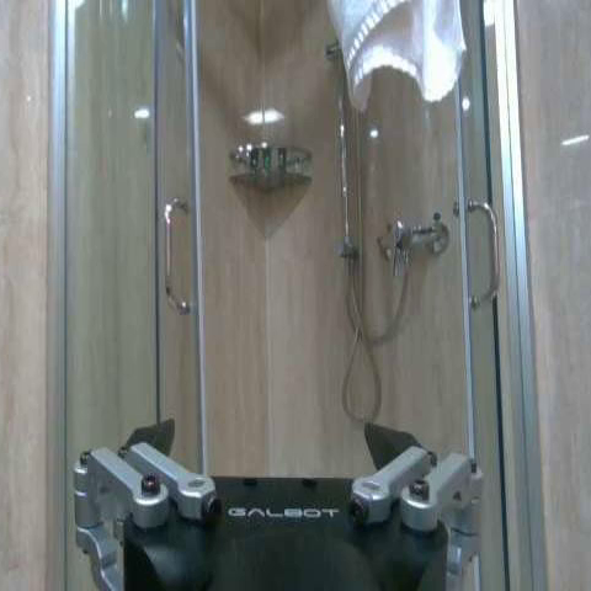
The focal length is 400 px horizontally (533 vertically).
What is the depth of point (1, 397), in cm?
85.9
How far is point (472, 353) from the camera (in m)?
0.75
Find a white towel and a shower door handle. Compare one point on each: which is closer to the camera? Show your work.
White towel: pixel (413, 37), depth ≈ 54.8 cm
Shower door handle: pixel (184, 308), depth ≈ 71.7 cm
Compare the depths: 54.8 < 71.7
Answer: white towel
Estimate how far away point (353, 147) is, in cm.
135.9
